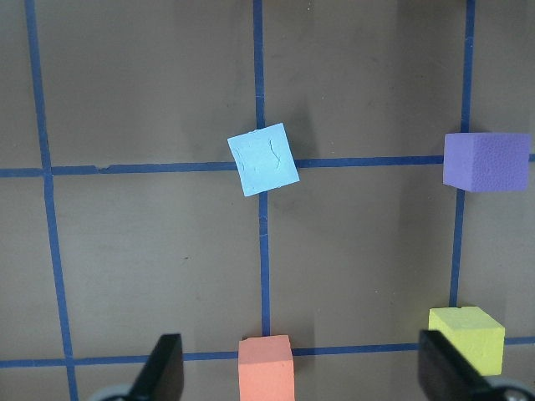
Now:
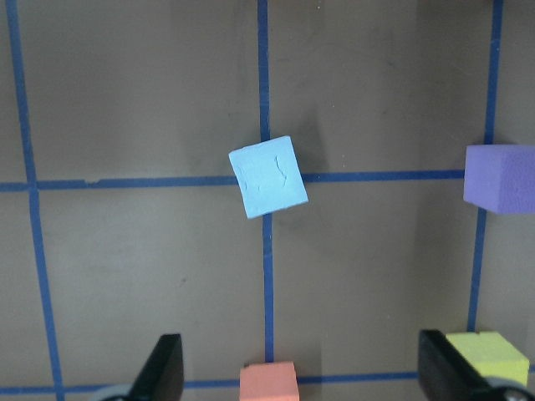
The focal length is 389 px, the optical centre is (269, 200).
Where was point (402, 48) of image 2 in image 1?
[384, 45]
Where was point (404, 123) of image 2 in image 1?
[387, 112]
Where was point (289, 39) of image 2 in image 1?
[282, 37]
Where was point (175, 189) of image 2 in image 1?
[179, 174]
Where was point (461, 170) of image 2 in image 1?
[441, 156]
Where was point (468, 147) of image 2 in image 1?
[446, 135]
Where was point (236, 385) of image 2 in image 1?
[235, 357]
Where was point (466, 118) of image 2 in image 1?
[444, 108]
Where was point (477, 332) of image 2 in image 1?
[459, 307]
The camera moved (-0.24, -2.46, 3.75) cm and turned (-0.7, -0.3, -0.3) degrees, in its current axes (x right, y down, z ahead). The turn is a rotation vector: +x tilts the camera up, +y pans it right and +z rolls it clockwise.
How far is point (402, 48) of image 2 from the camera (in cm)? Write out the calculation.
Match in image 1: (384, 45)
Lens distortion: small
Without the rotation = (384, 45) rotated by (0.7, 0.3, 0.3) degrees = (388, 40)
Shift in x = 388 − 402 = -14 px
Pixels from centre = 388 − 269 = 119 px
Depth = (focal length × move right − pixels from centre × move ahead) / shift = (389 × (-0.24) − 119 × 3.75) / (-14) = (-93.36 − 446.25) / (-14) = -539.61 / (-14) = 38.5 cm
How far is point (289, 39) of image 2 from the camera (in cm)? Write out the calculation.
Match in image 1: (282, 37)
Lens distortion: small
Without the rotation = (282, 37) rotated by (0.7, 0.3, 0.3) degrees = (285, 31)
Shift in y = 31 − 39 = -8 px, too small to triangulate
Estimated depth ≈ 38.3 cm
